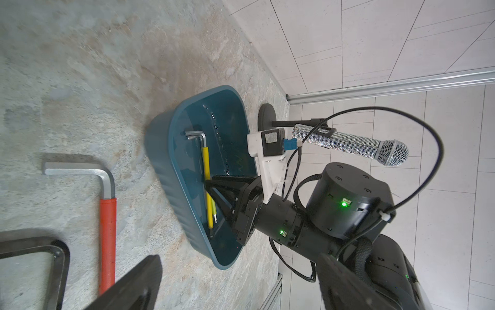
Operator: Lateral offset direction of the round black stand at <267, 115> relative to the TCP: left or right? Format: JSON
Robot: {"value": "right"}
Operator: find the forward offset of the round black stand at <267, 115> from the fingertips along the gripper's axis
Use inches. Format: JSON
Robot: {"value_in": 17.0}
